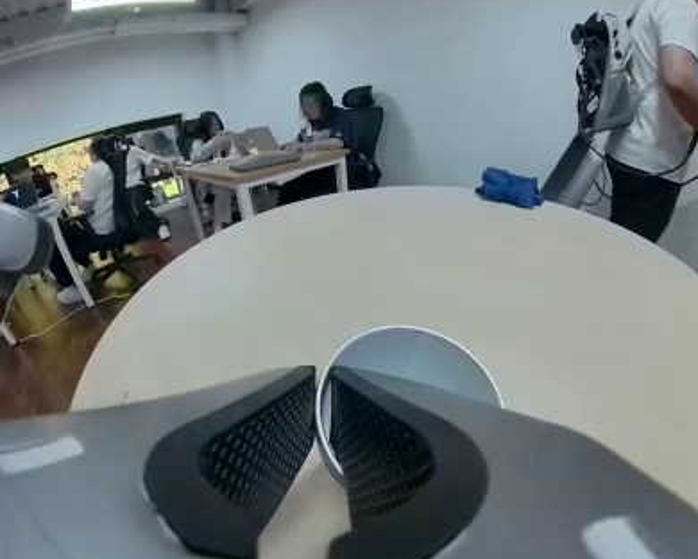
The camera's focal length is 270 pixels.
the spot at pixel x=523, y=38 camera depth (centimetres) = 101.5
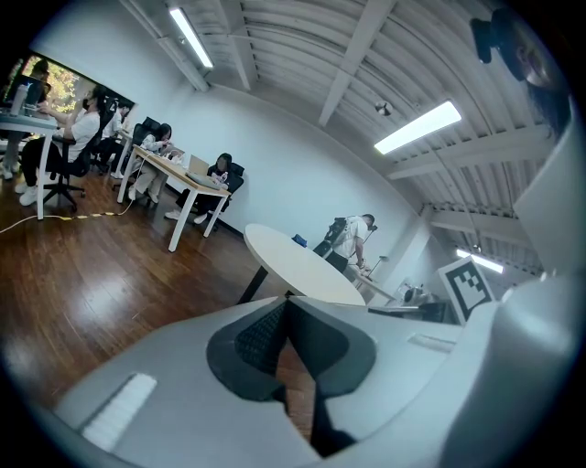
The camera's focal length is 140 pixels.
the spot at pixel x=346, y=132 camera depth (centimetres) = 208.8
